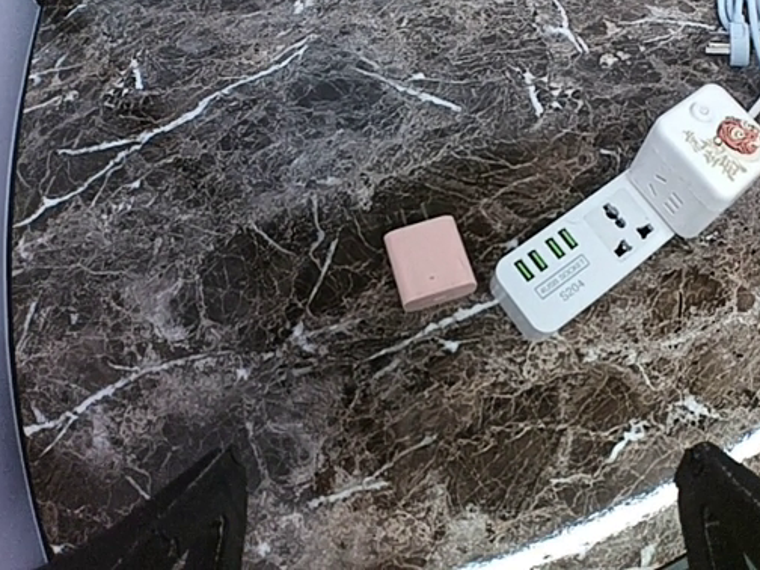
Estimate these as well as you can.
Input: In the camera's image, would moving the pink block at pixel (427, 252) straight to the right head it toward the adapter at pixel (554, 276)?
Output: yes
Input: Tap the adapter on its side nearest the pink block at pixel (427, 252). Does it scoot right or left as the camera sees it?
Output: right
